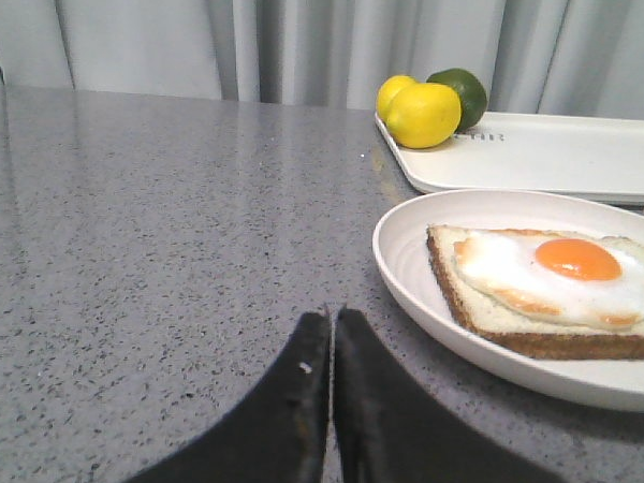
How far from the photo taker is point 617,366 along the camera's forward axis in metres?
0.237

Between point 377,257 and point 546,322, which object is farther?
point 377,257

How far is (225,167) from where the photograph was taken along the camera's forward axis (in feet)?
1.481

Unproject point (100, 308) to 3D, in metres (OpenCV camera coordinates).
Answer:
(-0.107, 0.032, 0.259)

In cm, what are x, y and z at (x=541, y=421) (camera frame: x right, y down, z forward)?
(8.6, 7.0, 20.8)

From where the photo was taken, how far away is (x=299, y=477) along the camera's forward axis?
62 mm

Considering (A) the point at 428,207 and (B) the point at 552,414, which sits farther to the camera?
(A) the point at 428,207

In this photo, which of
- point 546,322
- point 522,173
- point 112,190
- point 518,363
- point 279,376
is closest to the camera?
point 279,376

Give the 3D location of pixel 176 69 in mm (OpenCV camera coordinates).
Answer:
(-183, -217, 663)

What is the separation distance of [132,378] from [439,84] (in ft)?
1.377

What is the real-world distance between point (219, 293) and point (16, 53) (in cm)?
55.4

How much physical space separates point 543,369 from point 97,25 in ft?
2.146

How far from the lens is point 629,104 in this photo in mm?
728

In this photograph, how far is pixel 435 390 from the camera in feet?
0.725

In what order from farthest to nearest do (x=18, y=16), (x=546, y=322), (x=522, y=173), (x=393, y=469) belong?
(x=18, y=16), (x=522, y=173), (x=546, y=322), (x=393, y=469)

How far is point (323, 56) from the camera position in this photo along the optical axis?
694mm

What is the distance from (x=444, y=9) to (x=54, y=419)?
630 millimetres

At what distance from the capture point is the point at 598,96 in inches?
29.08

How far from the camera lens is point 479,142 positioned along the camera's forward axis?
0.560 meters

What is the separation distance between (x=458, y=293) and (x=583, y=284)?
2.38 inches

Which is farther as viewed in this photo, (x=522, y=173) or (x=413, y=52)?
(x=413, y=52)

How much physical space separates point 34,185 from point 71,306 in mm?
178

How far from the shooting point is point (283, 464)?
0.064 metres
